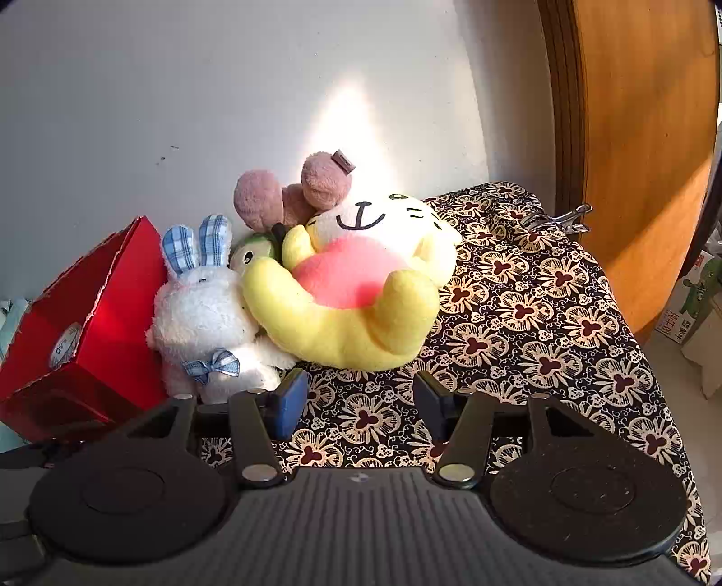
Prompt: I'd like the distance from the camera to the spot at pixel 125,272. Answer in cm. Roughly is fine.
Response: 25 cm.

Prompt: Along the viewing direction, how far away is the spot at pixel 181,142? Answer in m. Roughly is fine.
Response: 0.33 m.

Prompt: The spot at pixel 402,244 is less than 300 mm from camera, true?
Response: Yes.

